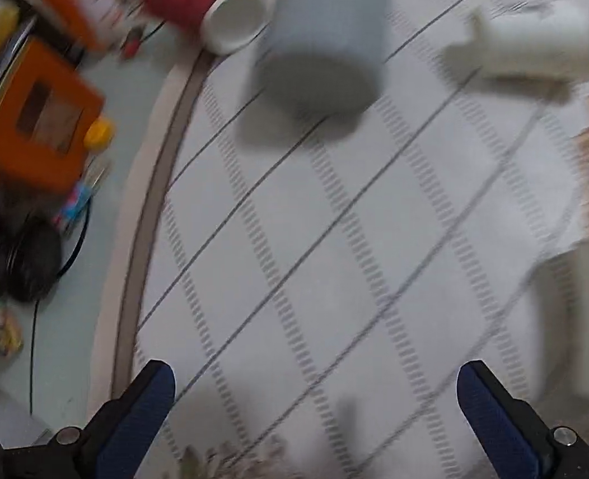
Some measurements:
At what distance from the camera does the spot at (114,21) appear, in inches?

12

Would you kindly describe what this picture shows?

The picture shows two dark gripper fingers above a white surface with a diagonal line pattern, with several blurred cup-like or cylindrical objects near the top and right edges and assorted items off to the left.

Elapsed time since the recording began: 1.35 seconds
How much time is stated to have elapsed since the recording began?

The stated elapsed time is 1.35 seconds.

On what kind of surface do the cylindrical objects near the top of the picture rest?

They rest on a white surface patterned with dark diagonal lines.

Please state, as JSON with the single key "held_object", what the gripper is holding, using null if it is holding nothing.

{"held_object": null}

Check whether the distance from the camera to the patterned tablecloth at (311,229) is below 20 inches. True or false?

True

How far is the grey cup at (323,45) from me, looking through this camera, in inches?

6

